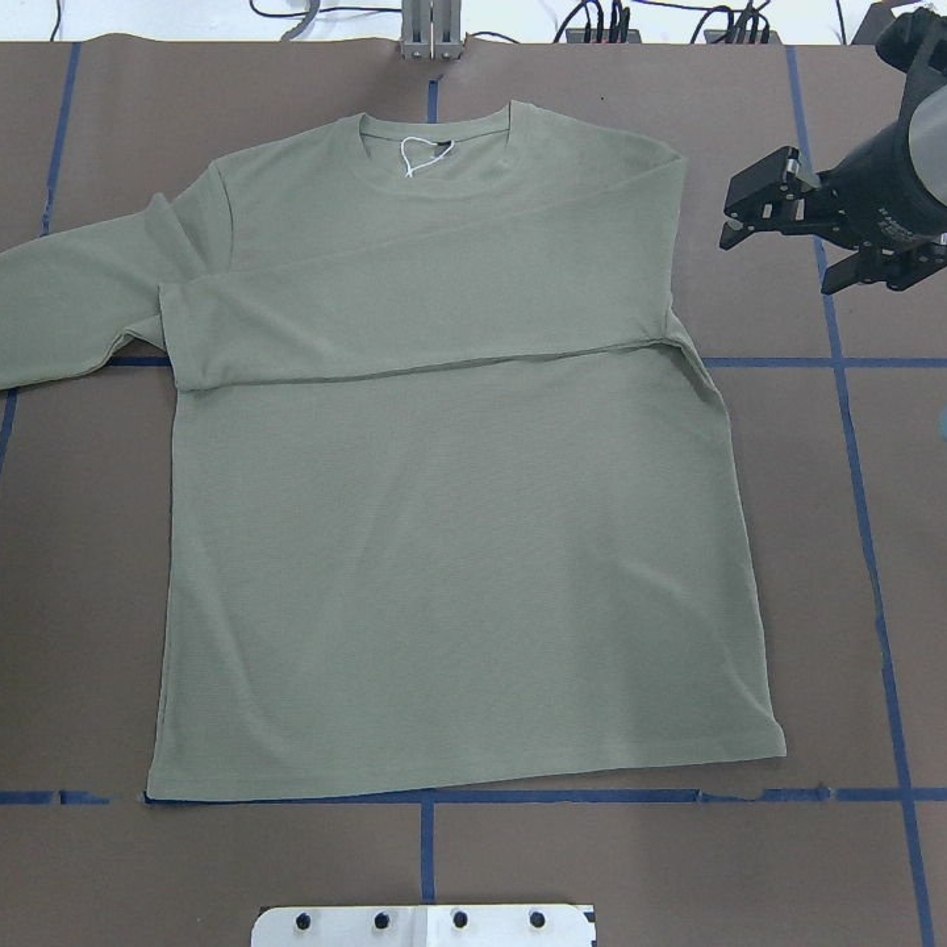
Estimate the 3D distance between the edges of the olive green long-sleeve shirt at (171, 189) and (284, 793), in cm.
60.9
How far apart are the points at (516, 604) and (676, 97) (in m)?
0.602
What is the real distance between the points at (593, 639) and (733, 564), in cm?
14.4
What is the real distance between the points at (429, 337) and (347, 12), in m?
0.566
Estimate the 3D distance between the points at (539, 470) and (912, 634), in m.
0.358
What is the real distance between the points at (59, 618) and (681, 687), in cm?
54.4
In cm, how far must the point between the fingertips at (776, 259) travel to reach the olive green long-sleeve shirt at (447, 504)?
35.0
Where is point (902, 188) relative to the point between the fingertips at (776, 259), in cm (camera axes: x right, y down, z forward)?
1.4, -0.2, -16.8
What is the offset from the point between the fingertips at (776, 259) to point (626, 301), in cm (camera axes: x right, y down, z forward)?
-7.4, -0.7, 21.2
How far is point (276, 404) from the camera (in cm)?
87.9
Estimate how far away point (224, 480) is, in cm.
85.3
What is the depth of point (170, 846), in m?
0.740
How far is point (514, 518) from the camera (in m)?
0.844
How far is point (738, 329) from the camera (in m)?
0.918
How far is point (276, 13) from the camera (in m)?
1.201
